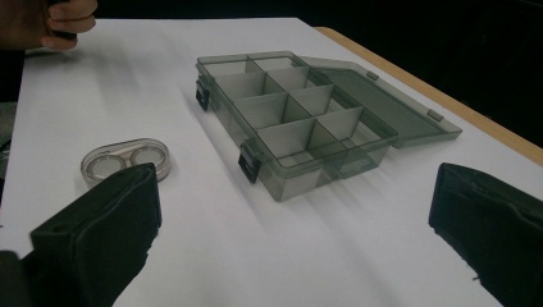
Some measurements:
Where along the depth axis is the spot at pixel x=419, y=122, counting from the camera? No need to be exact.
36 cm
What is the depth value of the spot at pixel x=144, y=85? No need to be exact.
34 cm
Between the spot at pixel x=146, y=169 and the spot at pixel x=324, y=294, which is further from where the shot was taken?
The spot at pixel x=324, y=294
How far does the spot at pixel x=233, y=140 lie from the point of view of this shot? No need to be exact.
28 cm
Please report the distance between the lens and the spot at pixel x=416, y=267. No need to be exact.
20 cm
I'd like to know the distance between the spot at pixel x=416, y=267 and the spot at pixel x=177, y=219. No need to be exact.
18 cm
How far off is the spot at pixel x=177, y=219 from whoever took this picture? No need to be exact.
20 cm
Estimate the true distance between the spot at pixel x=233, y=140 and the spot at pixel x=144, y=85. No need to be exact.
15 cm
